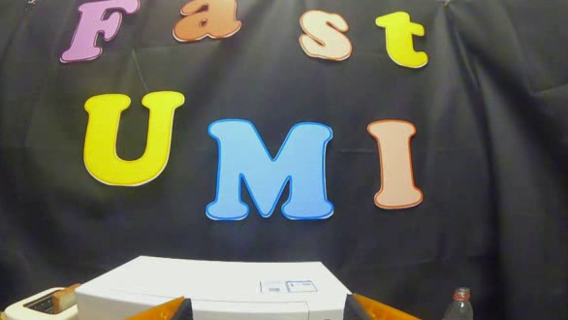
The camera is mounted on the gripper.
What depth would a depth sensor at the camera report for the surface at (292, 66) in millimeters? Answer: Approximately 946 mm.
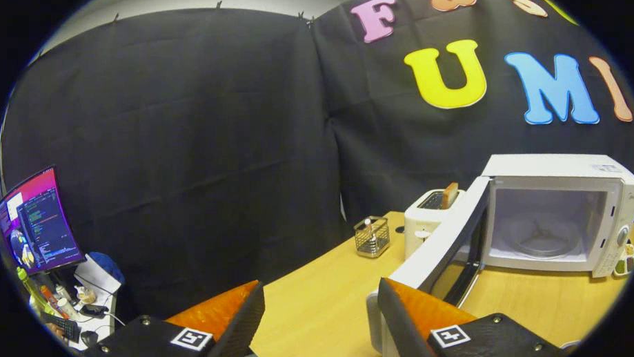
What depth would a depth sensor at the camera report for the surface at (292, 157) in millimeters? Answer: Approximately 966 mm.
